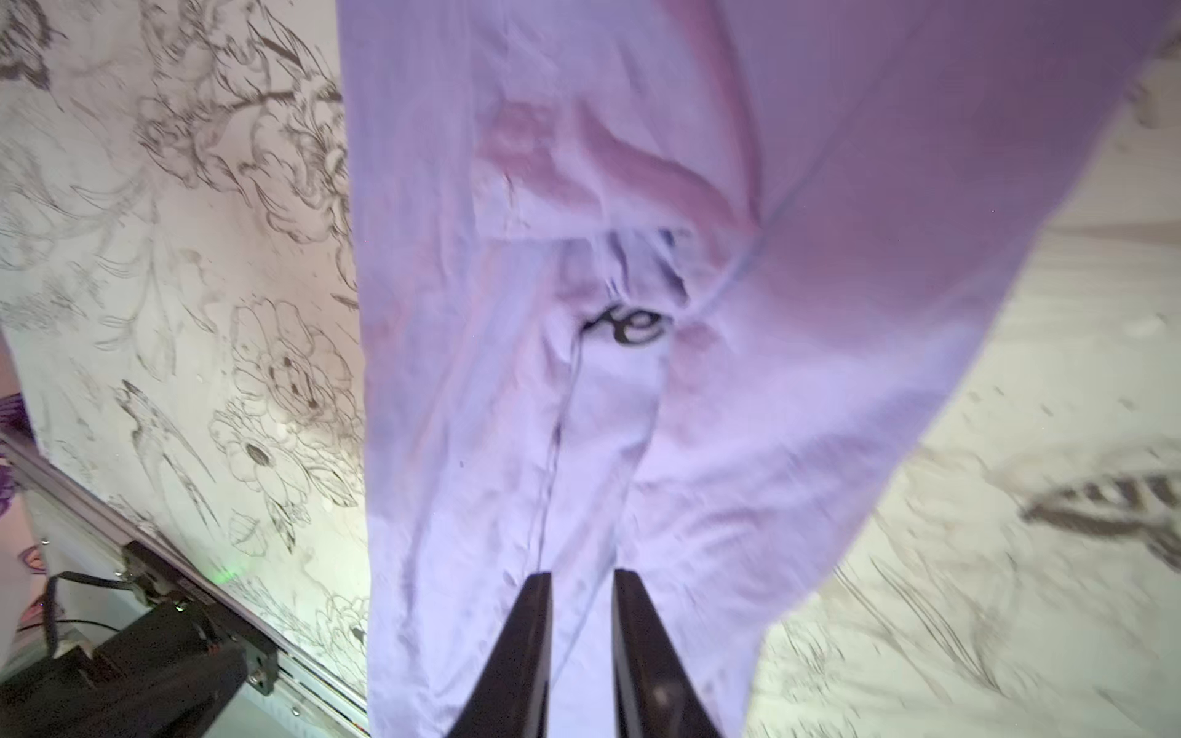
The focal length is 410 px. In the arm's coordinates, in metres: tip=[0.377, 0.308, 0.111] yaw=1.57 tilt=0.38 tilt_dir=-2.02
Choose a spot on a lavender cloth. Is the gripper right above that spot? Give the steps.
Lavender cloth: pixel (797, 175)
Spot straight below the gripper: (657, 424)
Offset right in the image ≈ 0.041 m
Offset up in the image ≈ 0.091 m
Image right, in the arm's axes = (cos(yaw), sin(yaw)) = (cos(1.57), sin(1.57)) = (0.001, 1.000)
Image up, in the arm's axes = (-sin(yaw), cos(yaw)) = (-1.000, 0.001)
Move = offset right * image right + offset up * image up = 0.041 * (0.001, 1.000) + 0.091 * (-1.000, 0.001) = (-0.091, 0.041) m
Target = tip + move = (0.377, 0.308) + (-0.091, 0.041) = (0.286, 0.349) m
Length of the move = sqrt((-0.091)^2 + 0.041^2) = 0.100 m
Lined up (within 0.02 m)? 0.100 >= 0.02, so no
